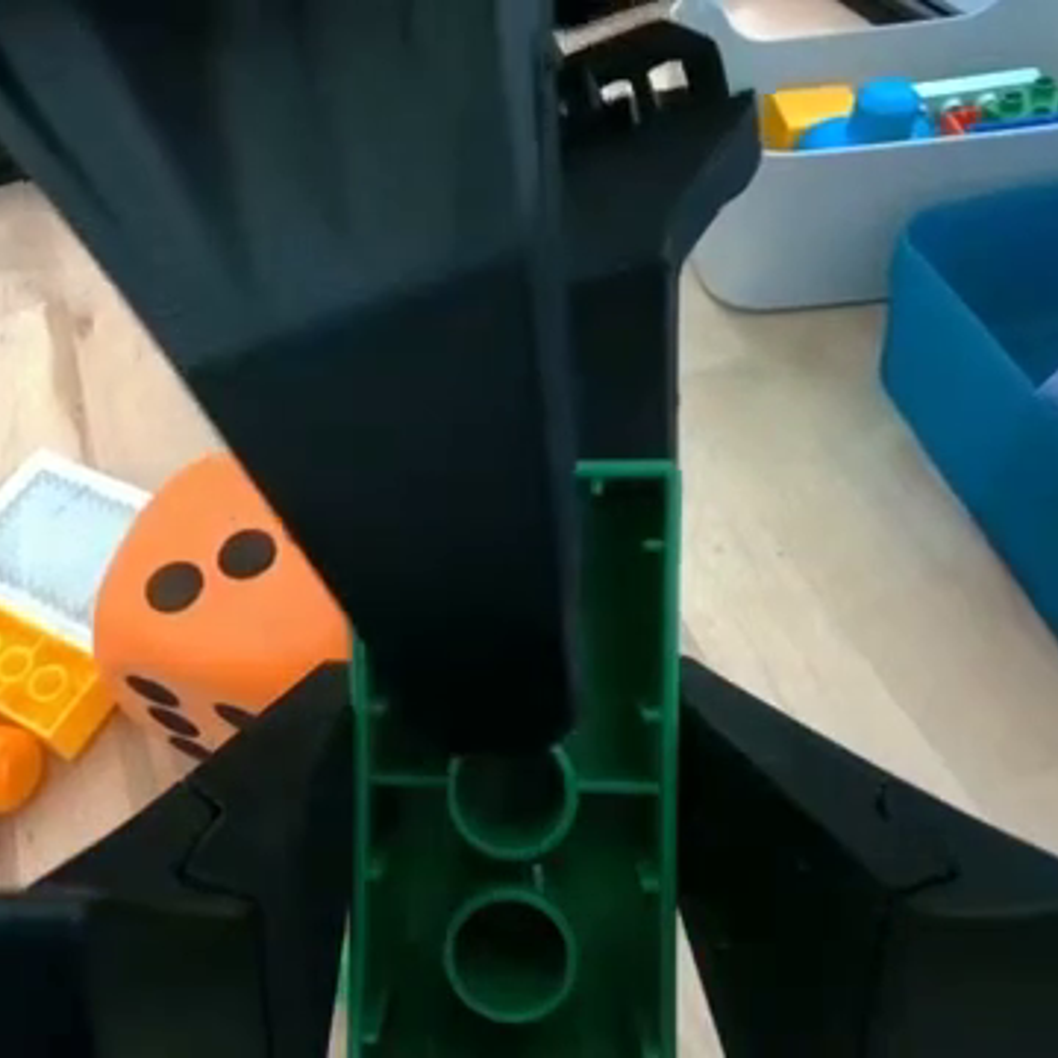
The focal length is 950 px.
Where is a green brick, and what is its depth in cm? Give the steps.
Pixel: (512, 847)
Opposite edges: (358, 758), (675, 761)
Span in pixels = √((675 − 358)² + (761 − 758)²) = 317 px
True span ≈ 2.9 cm
Distance from the camera = focal length × true span / span in pixels = 950 × 2.9 / 317 = 8.7 cm
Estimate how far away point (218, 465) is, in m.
0.29
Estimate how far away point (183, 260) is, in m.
0.07
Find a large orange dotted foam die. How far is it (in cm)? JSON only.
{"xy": [218, 621], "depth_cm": 25.3}
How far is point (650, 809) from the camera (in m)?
0.09
